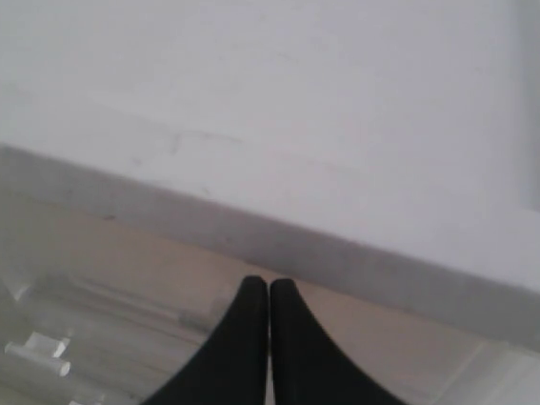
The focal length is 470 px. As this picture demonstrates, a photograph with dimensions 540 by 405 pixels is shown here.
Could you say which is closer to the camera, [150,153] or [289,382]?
[289,382]

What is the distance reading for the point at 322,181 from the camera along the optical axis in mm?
92

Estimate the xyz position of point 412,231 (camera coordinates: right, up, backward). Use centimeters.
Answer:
(2.6, -0.5, -8.4)

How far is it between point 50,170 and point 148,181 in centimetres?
2.3

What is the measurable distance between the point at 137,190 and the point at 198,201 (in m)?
0.013

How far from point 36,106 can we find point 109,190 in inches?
0.99

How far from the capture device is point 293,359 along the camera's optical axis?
0.260 ft

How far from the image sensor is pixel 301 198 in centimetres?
8.9

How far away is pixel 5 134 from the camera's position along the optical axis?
98 millimetres

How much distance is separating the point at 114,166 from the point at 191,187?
17mm

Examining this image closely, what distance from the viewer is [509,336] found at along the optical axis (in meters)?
0.087

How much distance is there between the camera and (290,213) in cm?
8.7

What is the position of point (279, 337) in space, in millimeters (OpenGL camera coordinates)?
(2, -25, -88)

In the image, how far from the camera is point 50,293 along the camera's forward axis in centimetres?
17.4

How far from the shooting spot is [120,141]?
0.312 feet

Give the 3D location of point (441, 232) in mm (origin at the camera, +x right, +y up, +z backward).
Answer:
(31, -5, -84)

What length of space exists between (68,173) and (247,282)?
0.046m

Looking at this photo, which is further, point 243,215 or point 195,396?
point 243,215

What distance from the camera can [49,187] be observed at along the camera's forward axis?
0.103 metres
